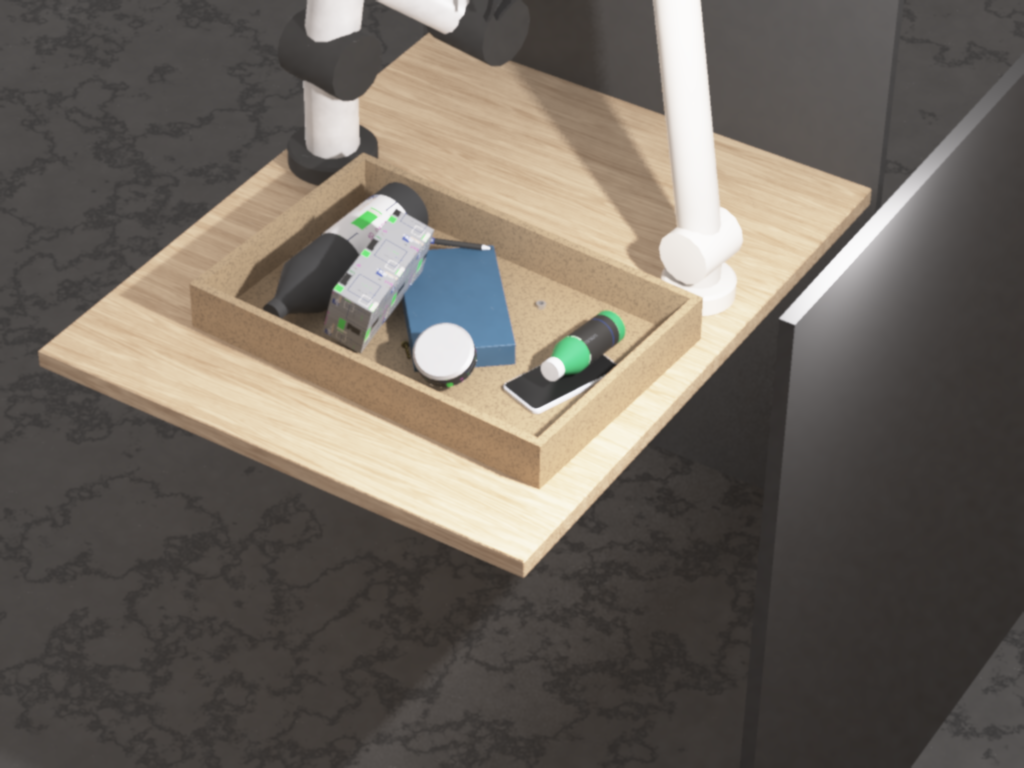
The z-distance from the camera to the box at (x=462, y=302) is 4.16 m.
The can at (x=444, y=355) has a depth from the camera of 4.03 m.
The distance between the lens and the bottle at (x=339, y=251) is 4.17 m.
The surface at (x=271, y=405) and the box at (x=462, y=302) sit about 0.32 m from each other.
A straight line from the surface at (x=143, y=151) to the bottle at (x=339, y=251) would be 1.60 m long.
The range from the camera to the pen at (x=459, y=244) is 4.25 m.
